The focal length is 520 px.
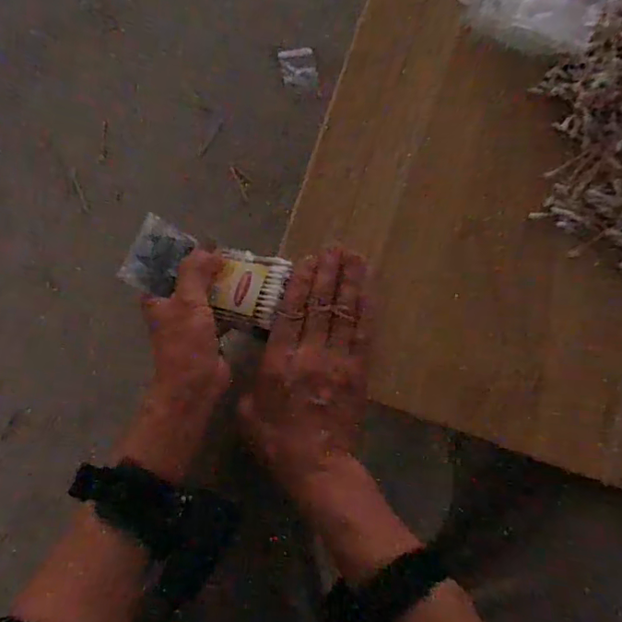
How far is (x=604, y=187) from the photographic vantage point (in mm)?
463

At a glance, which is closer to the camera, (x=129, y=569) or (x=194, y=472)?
(x=129, y=569)

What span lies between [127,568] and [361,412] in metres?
0.18

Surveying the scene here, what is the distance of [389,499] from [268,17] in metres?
0.38

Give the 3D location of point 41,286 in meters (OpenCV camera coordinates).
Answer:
(-0.177, -0.016, 0.326)

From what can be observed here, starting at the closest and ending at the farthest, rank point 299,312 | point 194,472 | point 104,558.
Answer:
point 104,558 < point 194,472 < point 299,312

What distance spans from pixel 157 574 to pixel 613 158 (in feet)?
1.56

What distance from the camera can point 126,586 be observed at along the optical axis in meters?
0.31

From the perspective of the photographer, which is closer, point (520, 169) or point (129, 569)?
point (129, 569)

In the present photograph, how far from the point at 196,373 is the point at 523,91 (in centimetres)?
36.3

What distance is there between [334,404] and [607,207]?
0.935ft

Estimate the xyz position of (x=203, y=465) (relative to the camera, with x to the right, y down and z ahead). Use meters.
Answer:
(-0.075, 0.107, 0.354)

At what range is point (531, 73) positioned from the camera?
0.47 m

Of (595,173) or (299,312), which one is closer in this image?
(299,312)

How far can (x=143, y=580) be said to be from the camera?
1.041ft

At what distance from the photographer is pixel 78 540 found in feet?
0.99

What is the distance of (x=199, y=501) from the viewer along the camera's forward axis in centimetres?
34.8

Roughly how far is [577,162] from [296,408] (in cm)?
31.5

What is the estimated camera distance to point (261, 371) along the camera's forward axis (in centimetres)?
37.9

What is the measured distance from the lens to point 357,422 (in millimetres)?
374

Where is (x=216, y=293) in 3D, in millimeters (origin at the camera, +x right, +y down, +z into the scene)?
(-73, -13, 392)

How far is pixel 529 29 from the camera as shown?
1.547 feet

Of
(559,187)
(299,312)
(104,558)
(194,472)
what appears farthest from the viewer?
(559,187)
